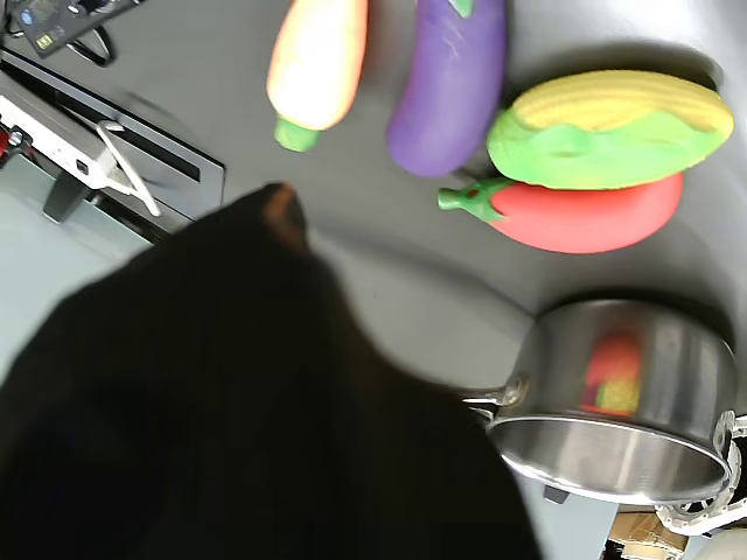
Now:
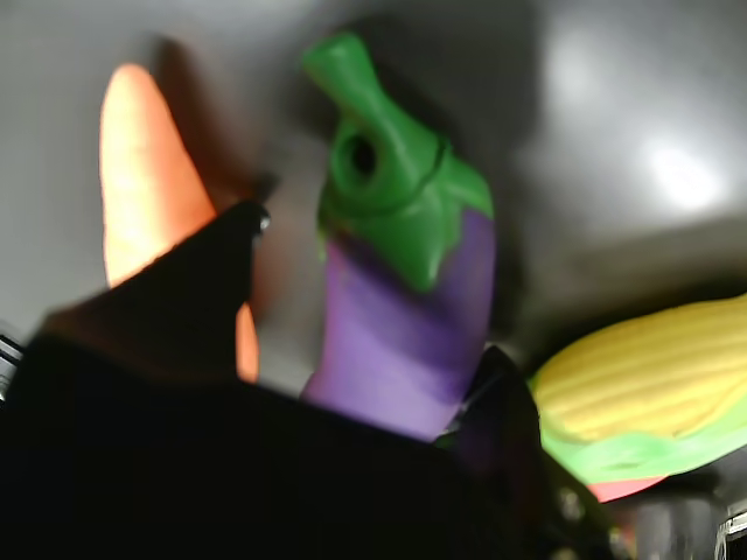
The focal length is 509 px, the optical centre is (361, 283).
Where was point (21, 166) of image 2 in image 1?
out of view
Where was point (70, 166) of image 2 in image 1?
out of view
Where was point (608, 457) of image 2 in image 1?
[555, 143]
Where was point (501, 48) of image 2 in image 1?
out of view
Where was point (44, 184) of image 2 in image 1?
out of view
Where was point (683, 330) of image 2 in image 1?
[604, 75]
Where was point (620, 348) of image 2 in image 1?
[563, 80]
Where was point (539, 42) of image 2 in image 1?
out of view
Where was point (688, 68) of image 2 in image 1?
out of view
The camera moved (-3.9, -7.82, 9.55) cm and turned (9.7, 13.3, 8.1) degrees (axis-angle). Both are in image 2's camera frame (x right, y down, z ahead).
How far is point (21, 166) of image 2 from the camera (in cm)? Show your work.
In image 1: out of view, so can't triangulate
Depth by eye ~ 13.4 cm
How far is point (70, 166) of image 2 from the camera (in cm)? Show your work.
In image 1: out of view, so can't triangulate
Depth by eye ~ 13.1 cm
